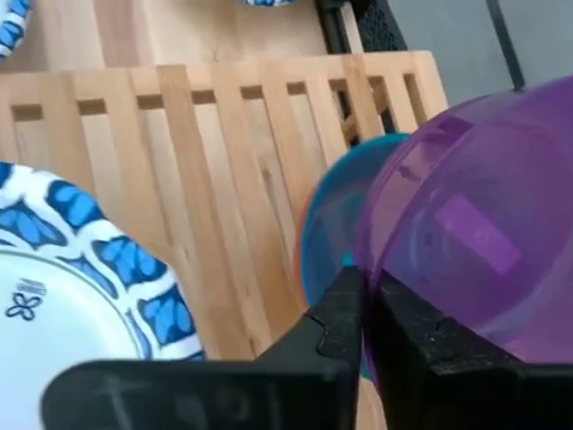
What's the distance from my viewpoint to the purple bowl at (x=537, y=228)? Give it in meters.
0.129
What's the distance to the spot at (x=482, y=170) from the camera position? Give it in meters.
0.120
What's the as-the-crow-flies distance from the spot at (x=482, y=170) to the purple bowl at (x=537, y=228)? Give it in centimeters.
3.4
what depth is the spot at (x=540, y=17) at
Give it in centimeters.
182.7
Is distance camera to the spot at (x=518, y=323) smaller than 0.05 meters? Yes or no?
no
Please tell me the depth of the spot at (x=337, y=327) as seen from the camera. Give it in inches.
2.7
